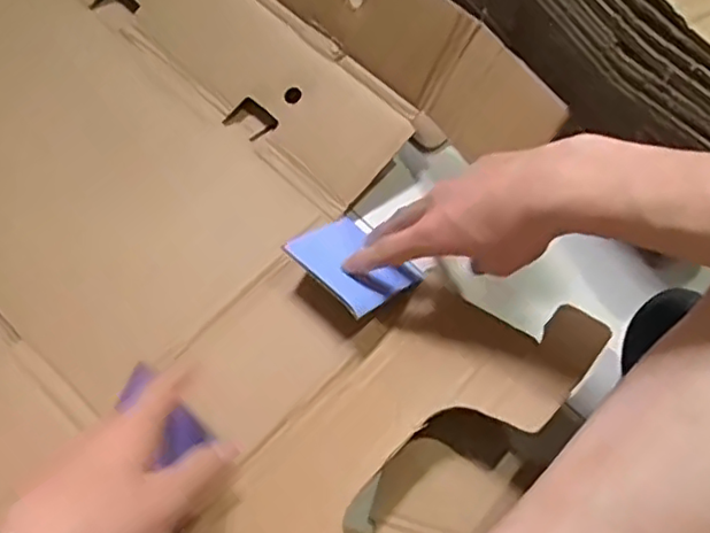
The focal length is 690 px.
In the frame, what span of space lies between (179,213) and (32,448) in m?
0.202

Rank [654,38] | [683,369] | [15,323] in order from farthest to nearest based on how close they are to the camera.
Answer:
[15,323] → [654,38] → [683,369]

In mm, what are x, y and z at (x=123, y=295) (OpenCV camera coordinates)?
(-174, 22, 521)

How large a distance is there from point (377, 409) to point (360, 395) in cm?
1.6

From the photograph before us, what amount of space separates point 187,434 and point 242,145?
0.252m

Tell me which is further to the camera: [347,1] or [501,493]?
[347,1]

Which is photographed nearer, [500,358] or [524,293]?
[500,358]

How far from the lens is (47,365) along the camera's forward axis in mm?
486

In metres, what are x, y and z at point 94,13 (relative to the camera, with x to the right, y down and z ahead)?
(-0.230, -0.224, 0.613)

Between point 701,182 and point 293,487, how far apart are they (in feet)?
0.942

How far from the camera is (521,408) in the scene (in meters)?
0.424

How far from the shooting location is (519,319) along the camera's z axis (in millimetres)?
522

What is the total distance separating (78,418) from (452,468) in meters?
0.252

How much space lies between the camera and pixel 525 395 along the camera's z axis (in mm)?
428

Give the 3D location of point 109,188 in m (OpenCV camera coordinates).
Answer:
(-0.197, -0.062, 0.556)

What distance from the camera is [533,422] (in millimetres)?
417

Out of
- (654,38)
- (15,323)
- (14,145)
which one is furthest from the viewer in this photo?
(14,145)

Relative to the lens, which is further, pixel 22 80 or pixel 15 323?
pixel 22 80

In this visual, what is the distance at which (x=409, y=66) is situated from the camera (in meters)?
0.524

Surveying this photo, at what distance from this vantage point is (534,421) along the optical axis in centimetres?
41.8

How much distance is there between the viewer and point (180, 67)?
1.929ft

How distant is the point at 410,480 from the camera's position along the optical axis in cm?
45.7

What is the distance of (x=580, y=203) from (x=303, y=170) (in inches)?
10.36
